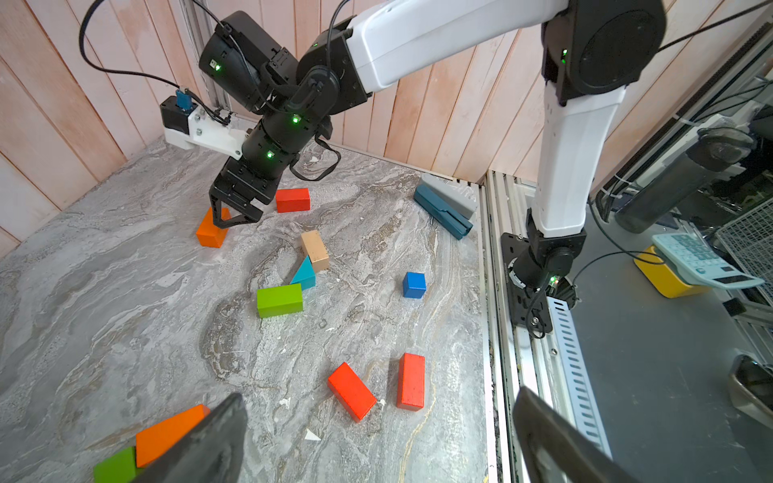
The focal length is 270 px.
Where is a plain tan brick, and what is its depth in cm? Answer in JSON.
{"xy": [315, 250], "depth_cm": 43.7}
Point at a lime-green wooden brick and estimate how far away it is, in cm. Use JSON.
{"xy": [278, 300], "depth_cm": 37.4}
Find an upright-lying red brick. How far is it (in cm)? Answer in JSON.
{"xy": [411, 381], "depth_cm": 34.6}
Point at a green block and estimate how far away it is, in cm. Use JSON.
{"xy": [115, 463], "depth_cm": 25.4}
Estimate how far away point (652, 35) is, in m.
0.227
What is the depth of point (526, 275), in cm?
47.9
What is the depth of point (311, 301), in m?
0.415
